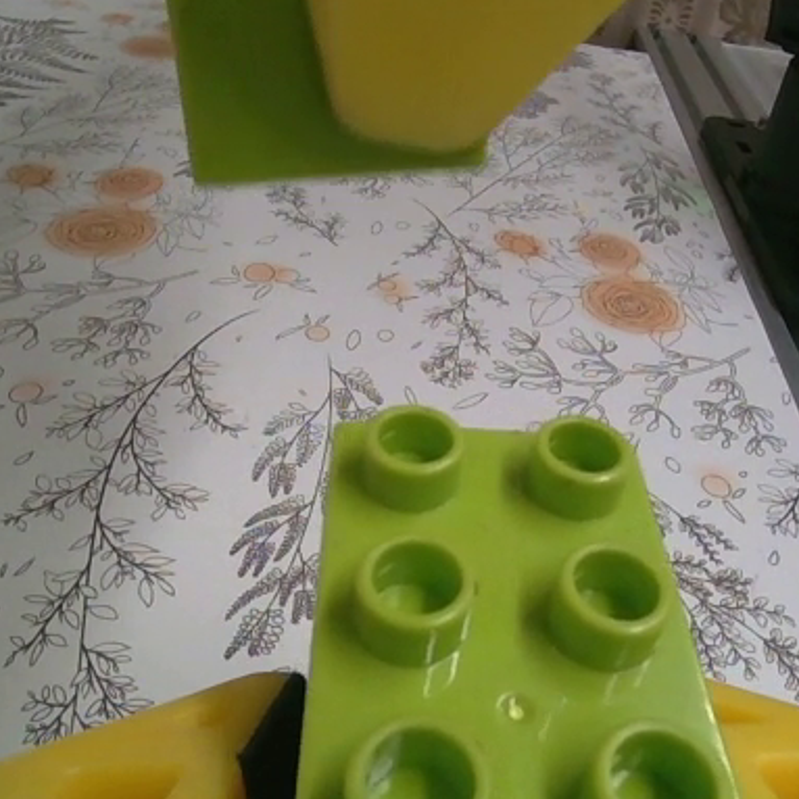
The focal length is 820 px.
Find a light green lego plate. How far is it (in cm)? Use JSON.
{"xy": [514, 749], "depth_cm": 5.7}
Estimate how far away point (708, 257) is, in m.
0.349
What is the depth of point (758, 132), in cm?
45.3
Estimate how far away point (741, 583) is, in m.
0.211
